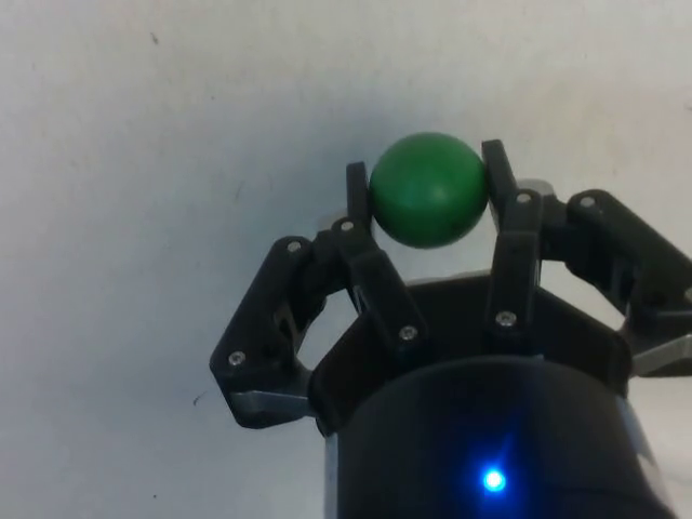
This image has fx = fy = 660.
Between point (649, 398) and point (549, 131), the one lying at greater depth is point (649, 398).
Seen from the camera, point (8, 125) lies at a depth of 0.32 m.
In this image, the depth of point (371, 124) is roughly 0.32 m.
The estimated distance from point (371, 124) to point (117, 25) is 0.12 m.
From the look of it, point (334, 194) is 0.35 m from the camera.
From the lens, point (492, 83) is about 0.31 m away.
